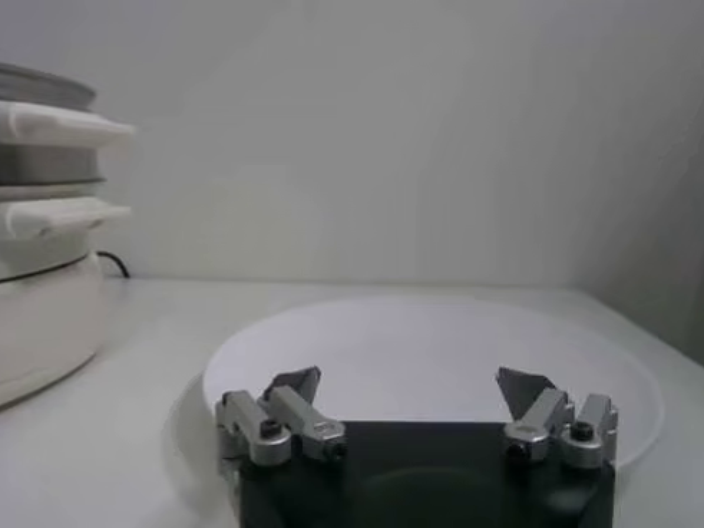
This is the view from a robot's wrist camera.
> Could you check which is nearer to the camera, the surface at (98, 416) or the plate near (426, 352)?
surface at (98, 416)
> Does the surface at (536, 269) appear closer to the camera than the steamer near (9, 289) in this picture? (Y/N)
N.
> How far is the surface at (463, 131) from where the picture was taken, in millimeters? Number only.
619
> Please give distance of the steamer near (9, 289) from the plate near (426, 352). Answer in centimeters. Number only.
31.5
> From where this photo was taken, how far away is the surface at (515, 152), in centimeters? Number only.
62.1
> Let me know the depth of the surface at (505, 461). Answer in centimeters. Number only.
14.0
